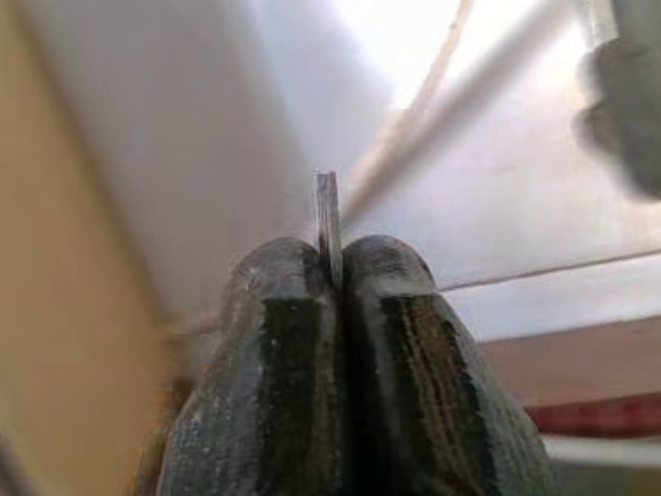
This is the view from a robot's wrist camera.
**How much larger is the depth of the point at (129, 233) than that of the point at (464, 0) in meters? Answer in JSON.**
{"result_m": 0.091}

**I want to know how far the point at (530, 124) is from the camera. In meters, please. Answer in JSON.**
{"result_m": 0.359}

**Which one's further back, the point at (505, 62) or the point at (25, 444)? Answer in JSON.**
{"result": "point at (505, 62)"}

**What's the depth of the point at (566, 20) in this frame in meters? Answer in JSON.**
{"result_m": 0.334}

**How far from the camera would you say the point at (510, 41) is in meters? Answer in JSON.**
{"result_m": 0.343}

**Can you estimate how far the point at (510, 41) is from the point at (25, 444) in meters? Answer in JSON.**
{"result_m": 0.291}

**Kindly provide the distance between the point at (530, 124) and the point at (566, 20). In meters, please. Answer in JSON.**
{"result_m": 0.052}

